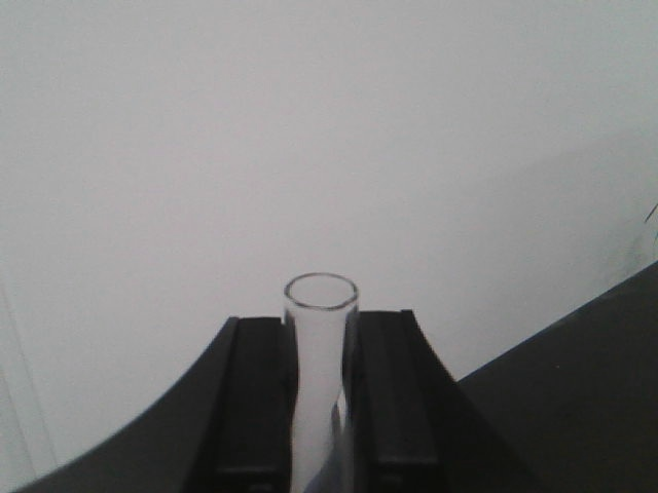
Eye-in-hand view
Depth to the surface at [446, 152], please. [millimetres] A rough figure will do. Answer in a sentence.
Its depth is about 1019 mm.

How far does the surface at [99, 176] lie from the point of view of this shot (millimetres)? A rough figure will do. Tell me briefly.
Approximately 683 mm.

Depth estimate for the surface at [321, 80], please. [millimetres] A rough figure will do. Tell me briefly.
Approximately 849 mm.

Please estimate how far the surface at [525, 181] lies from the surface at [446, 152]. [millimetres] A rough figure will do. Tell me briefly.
~258 mm

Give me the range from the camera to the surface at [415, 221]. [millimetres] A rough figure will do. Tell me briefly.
Around 979 mm.

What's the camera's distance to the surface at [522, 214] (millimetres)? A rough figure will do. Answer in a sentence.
The depth is 1153 mm.

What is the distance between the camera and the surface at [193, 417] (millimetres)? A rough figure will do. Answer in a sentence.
It's about 78 mm away.

